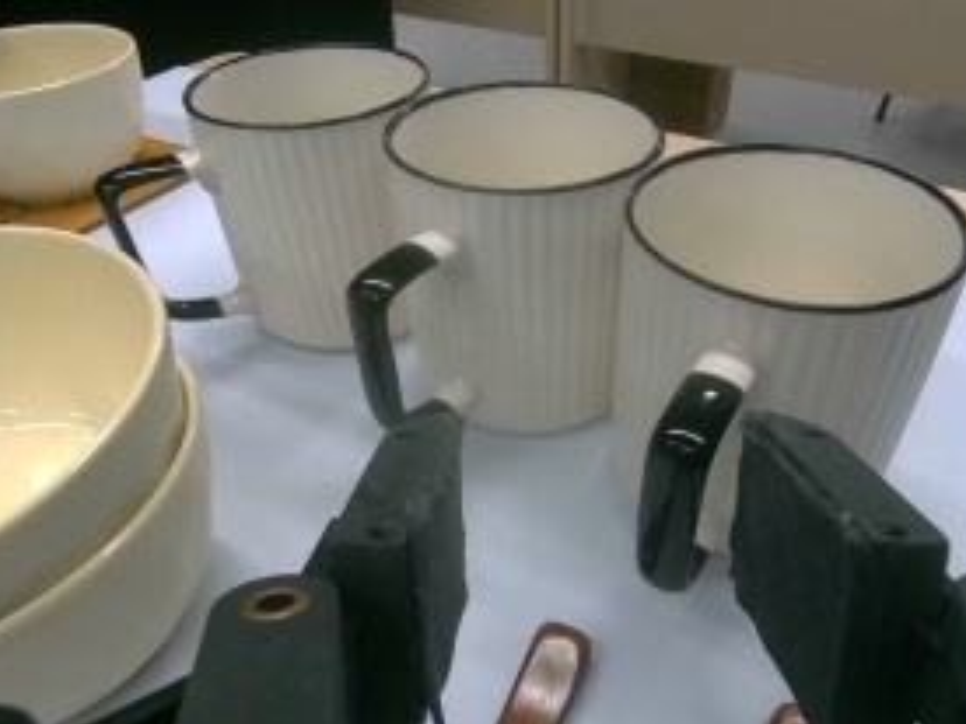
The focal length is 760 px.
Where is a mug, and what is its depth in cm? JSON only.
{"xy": [796, 250], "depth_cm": 23.7}
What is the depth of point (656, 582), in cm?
18.6
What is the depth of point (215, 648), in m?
0.062
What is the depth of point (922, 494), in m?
0.251
